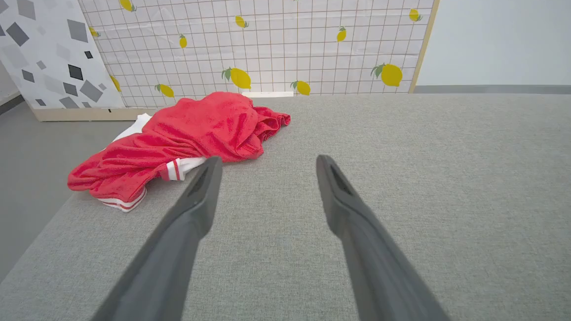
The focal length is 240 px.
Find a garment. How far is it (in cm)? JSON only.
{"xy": [191, 133], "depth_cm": 30.1}
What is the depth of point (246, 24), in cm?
84.3
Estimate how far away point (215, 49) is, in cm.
90.9
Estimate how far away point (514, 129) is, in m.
0.323
